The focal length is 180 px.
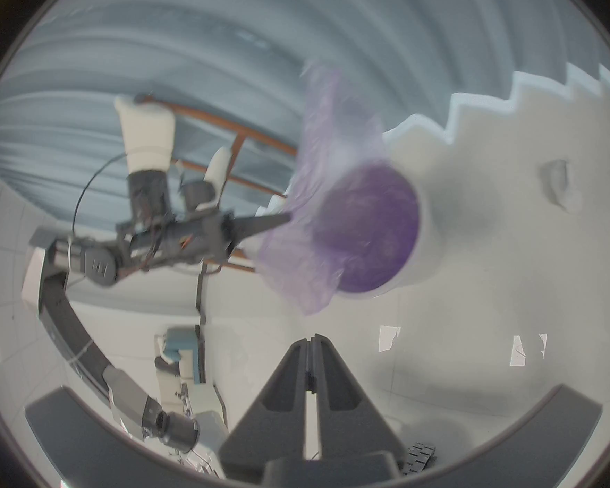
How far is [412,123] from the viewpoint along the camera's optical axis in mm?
434

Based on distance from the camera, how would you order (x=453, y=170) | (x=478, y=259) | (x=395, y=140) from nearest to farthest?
(x=478, y=259) → (x=453, y=170) → (x=395, y=140)

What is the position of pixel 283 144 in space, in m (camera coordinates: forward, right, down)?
(0.548, -0.072, -0.328)

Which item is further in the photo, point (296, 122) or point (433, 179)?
point (296, 122)

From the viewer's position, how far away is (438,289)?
0.341 meters

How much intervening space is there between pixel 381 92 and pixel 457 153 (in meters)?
0.248

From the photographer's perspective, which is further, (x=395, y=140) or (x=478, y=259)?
(x=395, y=140)

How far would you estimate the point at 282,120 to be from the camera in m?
0.483

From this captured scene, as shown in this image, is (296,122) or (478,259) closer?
(478,259)

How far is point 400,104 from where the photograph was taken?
381mm

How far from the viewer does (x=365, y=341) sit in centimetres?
46.4

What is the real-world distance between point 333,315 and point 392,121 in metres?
0.645

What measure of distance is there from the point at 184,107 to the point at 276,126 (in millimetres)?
281

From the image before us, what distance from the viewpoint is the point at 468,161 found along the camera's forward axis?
308mm

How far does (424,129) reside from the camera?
0.403 m

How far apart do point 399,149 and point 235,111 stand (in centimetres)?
49.8

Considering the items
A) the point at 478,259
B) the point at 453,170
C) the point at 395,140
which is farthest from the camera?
the point at 395,140

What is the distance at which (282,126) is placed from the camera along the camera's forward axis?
502 mm

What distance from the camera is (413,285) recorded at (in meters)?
0.393

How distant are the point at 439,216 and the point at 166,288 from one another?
361.7cm

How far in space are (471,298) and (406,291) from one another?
15.7 centimetres

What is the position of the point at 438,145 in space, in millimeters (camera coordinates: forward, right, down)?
(373, 355, -268)

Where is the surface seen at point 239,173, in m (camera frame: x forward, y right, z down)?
(0.788, -0.309, -0.327)
